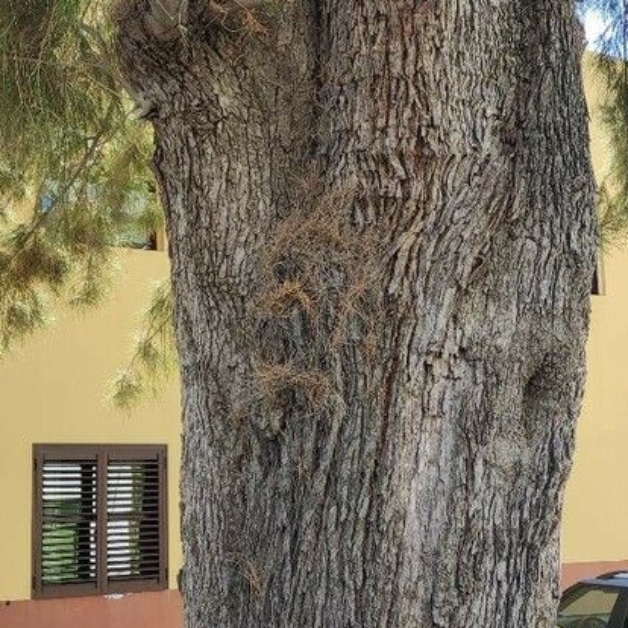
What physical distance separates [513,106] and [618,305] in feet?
29.8

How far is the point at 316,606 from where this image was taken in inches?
128

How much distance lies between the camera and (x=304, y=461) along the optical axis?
336cm

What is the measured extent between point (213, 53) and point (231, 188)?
432 millimetres

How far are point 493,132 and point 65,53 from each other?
1.79 meters

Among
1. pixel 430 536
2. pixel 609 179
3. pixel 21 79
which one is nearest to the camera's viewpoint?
pixel 430 536

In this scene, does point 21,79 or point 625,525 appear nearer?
point 21,79

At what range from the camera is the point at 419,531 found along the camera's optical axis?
3.24 metres

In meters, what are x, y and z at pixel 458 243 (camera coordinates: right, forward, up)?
(0.43, 3.43, 0.21)

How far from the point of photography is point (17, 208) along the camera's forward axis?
7359 mm

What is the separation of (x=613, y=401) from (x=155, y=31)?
941 centimetres

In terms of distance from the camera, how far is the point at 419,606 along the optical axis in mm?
3200

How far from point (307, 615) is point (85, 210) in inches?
163

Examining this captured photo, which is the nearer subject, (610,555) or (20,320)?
(20,320)

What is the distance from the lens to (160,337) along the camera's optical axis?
7561mm

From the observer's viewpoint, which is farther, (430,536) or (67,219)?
(67,219)

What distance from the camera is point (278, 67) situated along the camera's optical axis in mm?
3737

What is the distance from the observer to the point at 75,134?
5.00m

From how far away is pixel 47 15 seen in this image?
423 cm

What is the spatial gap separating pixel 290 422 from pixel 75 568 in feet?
20.1

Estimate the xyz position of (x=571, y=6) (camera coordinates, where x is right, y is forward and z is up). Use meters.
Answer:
(0.87, 3.91, 1.04)

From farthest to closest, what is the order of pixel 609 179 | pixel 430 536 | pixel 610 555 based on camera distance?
pixel 610 555, pixel 609 179, pixel 430 536

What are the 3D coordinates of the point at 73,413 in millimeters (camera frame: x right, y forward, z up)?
(-1895, 9173, -784)
